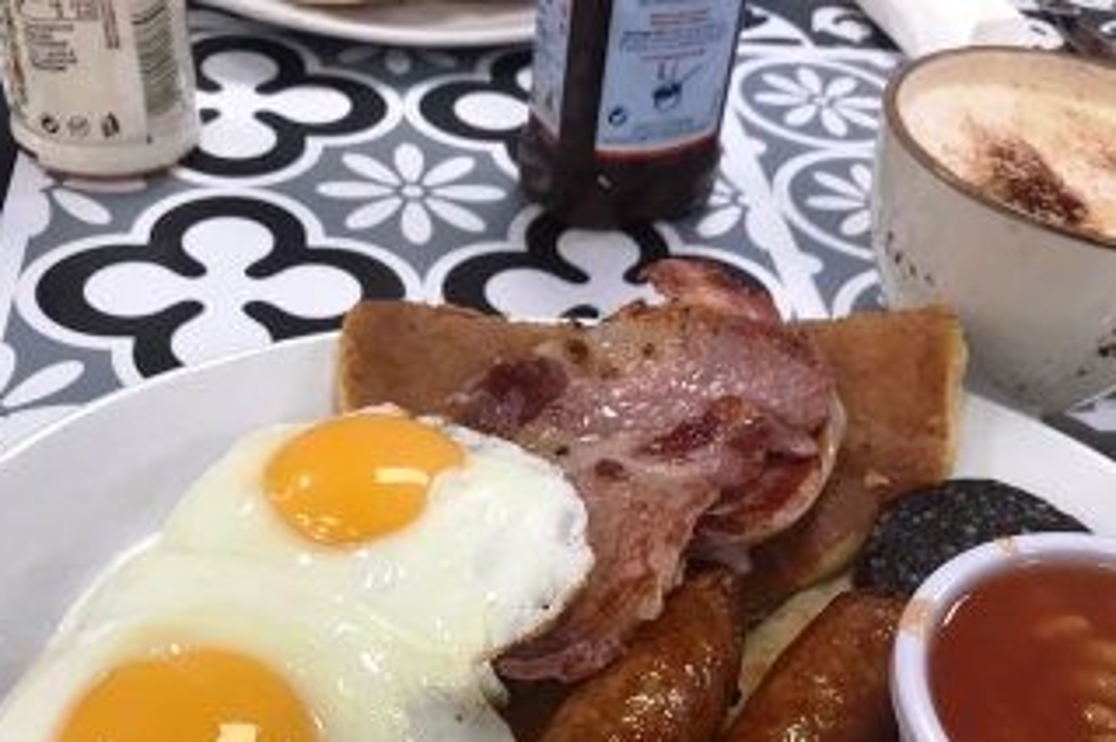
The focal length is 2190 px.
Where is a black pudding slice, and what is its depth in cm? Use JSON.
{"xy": [949, 530], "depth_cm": 49.0}
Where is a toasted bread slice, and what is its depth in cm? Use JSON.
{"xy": [865, 379], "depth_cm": 53.7}
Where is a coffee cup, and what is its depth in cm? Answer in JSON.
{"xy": [1082, 225], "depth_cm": 53.8}
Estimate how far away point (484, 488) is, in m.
0.473
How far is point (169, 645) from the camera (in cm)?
43.0
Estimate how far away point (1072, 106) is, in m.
0.581
